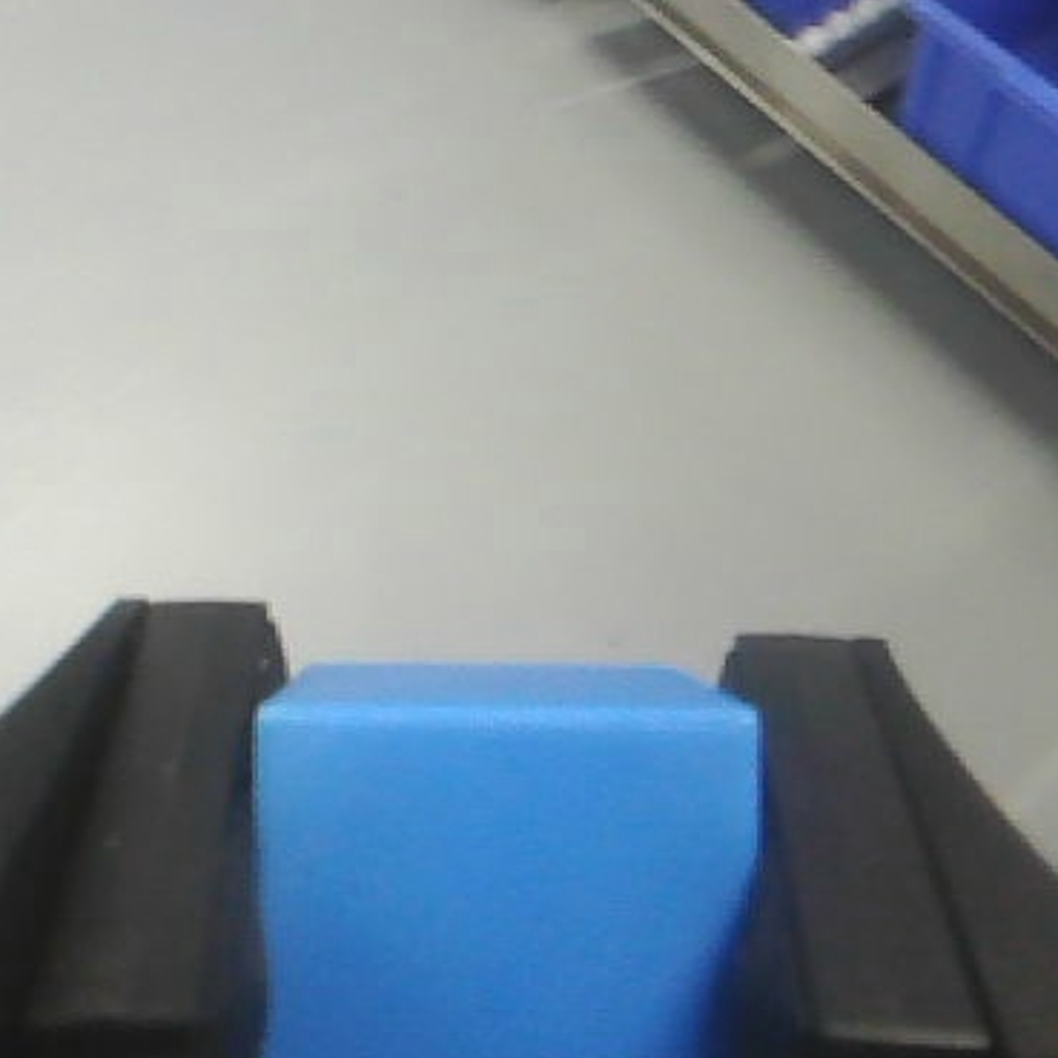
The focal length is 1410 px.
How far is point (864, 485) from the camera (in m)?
1.37
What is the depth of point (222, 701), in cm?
11.2
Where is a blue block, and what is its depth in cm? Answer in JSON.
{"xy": [508, 913], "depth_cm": 10.5}
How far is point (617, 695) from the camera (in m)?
0.11
